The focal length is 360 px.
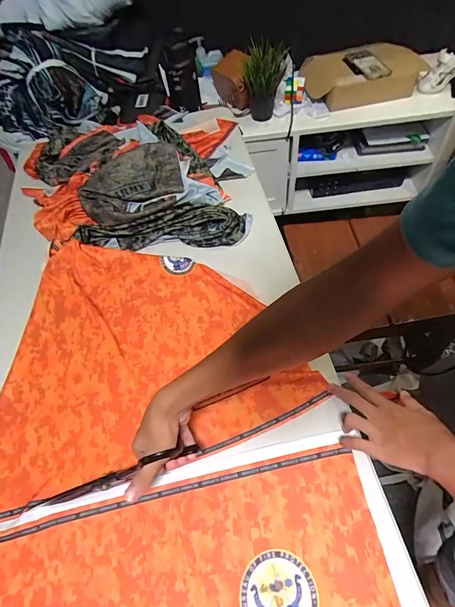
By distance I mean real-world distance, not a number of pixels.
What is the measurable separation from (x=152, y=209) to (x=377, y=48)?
37.51 inches

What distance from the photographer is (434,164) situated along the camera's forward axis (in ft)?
3.930

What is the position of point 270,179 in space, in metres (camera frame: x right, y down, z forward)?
(0.149, -0.428, 1.250)

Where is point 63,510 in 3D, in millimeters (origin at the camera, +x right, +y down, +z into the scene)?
(-221, 279, 487)

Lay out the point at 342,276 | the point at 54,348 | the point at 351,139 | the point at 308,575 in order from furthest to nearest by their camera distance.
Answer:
the point at 351,139, the point at 54,348, the point at 308,575, the point at 342,276

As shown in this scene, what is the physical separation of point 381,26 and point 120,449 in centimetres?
136.5

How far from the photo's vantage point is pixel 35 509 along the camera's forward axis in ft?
1.609

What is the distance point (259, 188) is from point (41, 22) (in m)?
0.772

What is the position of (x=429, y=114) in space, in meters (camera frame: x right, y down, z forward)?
(0.642, -0.600, 1.148)

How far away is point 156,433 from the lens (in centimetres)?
40.9

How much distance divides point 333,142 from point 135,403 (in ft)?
3.432

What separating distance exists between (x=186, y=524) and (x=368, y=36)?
1.393 meters

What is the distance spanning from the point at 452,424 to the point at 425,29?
1.232 metres

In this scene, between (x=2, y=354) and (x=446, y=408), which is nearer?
(x=2, y=354)

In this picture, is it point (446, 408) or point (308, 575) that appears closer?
point (308, 575)

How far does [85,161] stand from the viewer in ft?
2.702

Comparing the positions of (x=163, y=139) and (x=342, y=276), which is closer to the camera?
(x=342, y=276)

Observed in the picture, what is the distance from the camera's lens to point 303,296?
1.148 ft

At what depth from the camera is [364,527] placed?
44.9 cm

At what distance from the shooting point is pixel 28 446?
54.4cm

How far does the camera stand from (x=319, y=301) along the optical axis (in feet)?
1.104

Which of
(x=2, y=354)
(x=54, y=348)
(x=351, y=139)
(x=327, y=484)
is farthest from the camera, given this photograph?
(x=351, y=139)

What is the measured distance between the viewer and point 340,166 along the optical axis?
1239 millimetres
